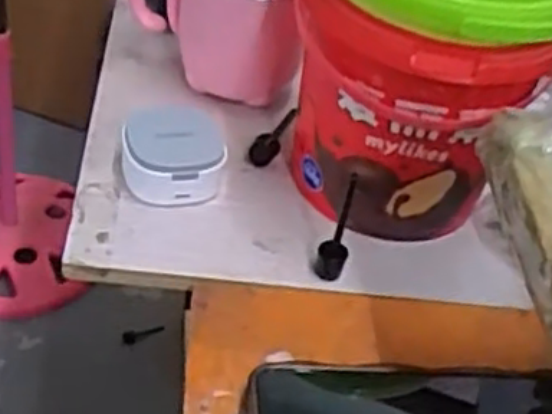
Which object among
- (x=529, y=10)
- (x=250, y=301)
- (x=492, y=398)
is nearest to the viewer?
(x=529, y=10)

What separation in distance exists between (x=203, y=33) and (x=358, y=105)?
138mm

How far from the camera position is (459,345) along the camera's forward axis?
44.8 cm

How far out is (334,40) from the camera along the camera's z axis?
0.440 meters

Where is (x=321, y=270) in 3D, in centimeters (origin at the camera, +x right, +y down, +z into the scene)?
(2.2, 3.2, 46.4)

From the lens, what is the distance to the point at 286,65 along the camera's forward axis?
535 millimetres

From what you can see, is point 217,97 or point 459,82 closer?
point 459,82

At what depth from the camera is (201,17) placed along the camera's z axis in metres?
0.531

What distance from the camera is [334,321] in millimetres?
441

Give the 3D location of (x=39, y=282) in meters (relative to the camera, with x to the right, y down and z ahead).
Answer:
(-0.349, 0.111, 1.352)

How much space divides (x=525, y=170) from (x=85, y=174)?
25.0cm

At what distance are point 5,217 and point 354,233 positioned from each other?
1027 mm

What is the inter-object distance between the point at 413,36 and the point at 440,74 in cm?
2.2

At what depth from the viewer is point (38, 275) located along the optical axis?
135.3cm

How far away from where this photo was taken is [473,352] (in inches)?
17.57

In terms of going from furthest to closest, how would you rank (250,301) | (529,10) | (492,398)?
(492,398) > (250,301) > (529,10)

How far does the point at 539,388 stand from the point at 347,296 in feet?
0.544

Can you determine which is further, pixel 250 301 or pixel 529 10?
pixel 250 301

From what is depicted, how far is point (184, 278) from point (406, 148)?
0.125 meters

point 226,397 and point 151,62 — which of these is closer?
point 226,397

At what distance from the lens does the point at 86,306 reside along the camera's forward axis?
1.329 meters

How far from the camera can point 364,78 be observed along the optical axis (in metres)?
0.432

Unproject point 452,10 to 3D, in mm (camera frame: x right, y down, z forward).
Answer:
(74, -82, 392)
